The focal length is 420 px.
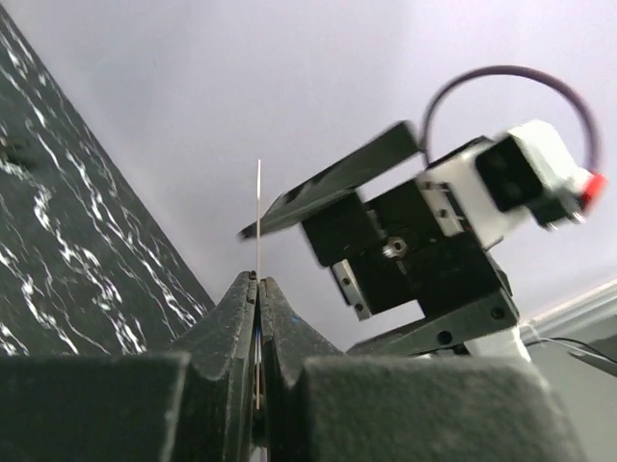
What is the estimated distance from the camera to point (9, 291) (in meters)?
0.362

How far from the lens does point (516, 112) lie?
26.73 inches

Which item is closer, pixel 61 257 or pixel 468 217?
pixel 468 217

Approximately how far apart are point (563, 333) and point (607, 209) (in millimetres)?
223

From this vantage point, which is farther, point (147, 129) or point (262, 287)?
point (147, 129)

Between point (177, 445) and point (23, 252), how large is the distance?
1.539 feet

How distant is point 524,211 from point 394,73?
472 mm

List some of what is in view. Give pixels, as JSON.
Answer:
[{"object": "card", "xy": [257, 213]}]

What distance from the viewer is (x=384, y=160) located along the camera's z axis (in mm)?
257

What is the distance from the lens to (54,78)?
2.134ft

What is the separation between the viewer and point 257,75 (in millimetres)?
681

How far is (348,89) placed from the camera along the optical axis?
0.686 m

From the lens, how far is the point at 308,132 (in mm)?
702

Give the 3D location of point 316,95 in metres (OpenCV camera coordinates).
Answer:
(0.012, -0.221, 0.688)

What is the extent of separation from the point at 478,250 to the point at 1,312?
0.392 meters

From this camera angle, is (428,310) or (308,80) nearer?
(428,310)

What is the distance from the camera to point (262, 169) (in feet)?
2.358

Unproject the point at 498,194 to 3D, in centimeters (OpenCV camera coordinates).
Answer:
(11.2, -2.1, 26.1)
